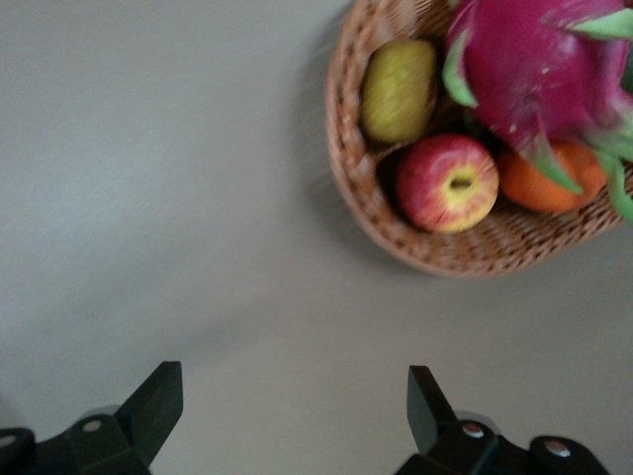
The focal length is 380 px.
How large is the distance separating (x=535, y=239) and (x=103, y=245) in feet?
1.172

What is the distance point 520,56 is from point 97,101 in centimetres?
29.3

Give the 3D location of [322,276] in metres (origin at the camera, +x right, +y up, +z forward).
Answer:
(0.003, -0.032, 0.352)

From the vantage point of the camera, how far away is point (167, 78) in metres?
0.290

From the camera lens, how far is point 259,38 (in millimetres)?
289

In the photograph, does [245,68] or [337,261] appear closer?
[245,68]

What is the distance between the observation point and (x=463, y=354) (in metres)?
0.395

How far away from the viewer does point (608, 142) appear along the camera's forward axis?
23.2 cm

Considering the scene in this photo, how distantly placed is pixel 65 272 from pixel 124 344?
8.2cm

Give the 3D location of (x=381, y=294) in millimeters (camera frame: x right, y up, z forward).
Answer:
(58, -50, 364)

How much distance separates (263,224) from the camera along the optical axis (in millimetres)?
332

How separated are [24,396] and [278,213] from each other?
29.5 cm

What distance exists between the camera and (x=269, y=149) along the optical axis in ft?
1.032

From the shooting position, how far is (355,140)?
26.0 centimetres

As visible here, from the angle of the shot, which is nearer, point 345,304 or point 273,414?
point 345,304

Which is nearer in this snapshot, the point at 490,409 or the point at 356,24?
the point at 356,24

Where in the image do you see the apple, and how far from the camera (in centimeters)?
[447,182], 26.2 centimeters

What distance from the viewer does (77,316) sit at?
33.8 cm
